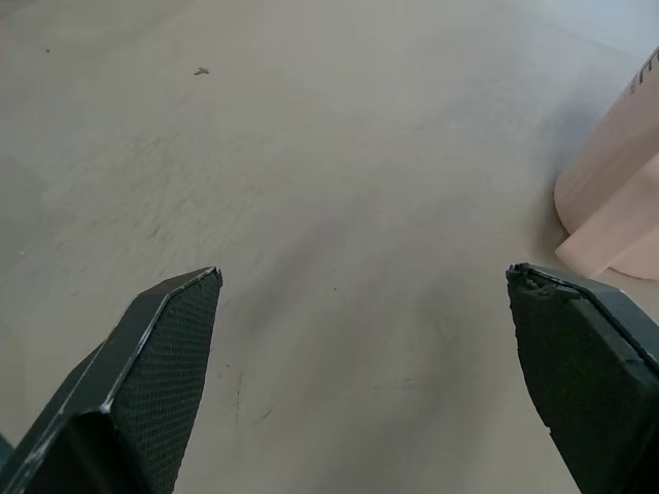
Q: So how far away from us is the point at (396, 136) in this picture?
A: Approximately 21.5 cm.
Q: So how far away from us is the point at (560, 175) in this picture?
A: Approximately 19.9 cm.
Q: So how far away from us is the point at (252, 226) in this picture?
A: Approximately 17.6 cm.
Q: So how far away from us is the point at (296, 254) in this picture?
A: Approximately 16.7 cm.
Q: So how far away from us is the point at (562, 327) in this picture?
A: Approximately 7.5 cm.
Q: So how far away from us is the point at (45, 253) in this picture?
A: Approximately 16.5 cm.
